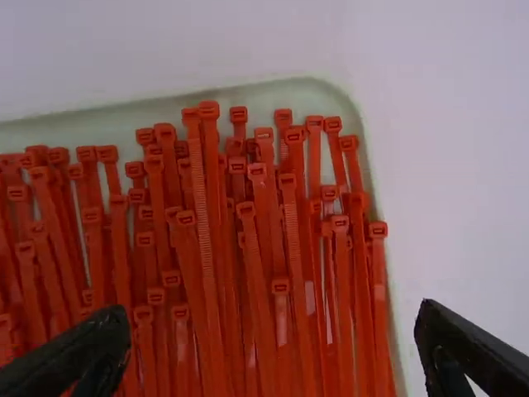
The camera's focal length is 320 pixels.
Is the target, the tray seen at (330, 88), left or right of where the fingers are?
right
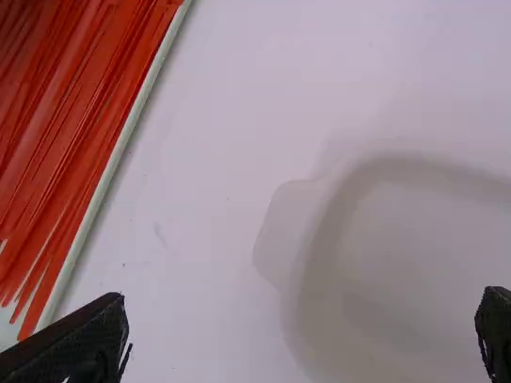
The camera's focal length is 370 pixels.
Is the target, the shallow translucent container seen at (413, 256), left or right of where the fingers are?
right
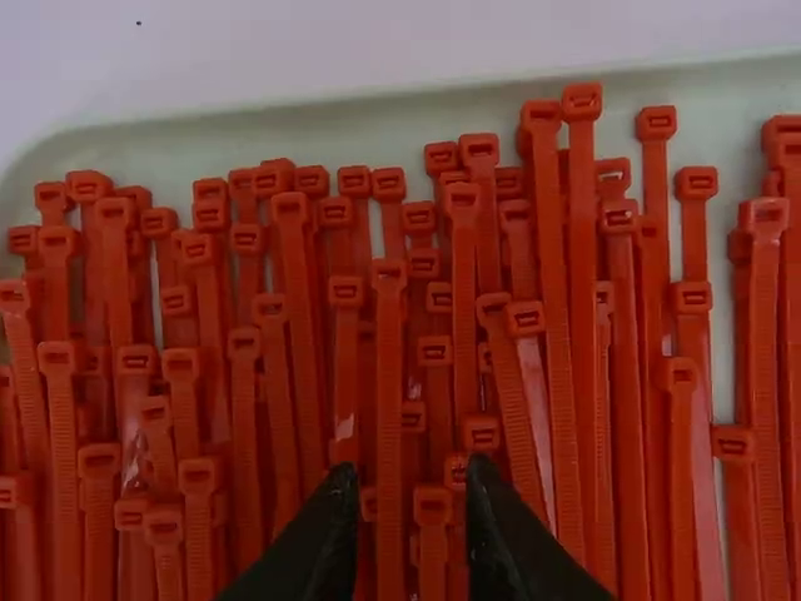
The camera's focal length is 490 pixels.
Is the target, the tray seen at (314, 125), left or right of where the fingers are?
left
